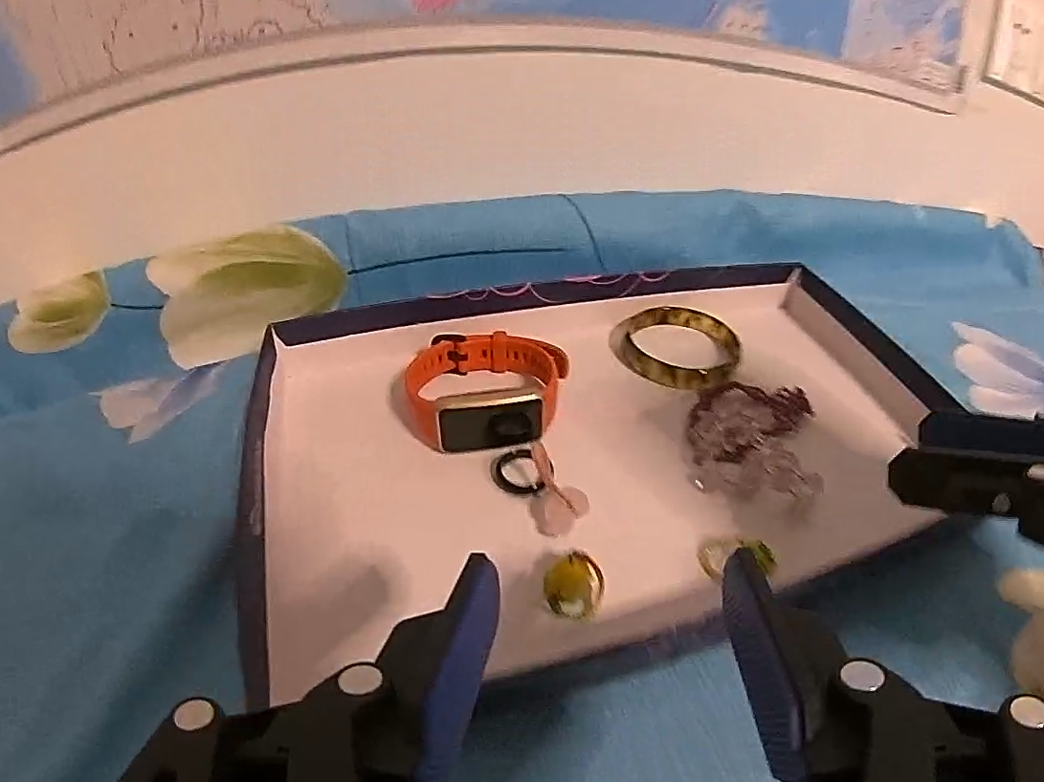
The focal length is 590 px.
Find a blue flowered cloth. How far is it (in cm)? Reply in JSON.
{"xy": [643, 780], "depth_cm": 14.2}
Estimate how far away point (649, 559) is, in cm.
20.1
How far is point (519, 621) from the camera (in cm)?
17.7
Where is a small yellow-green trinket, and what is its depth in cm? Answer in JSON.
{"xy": [574, 582], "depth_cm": 18.2}
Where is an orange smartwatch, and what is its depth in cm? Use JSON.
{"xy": [478, 418], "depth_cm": 22.1}
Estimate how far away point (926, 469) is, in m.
0.155
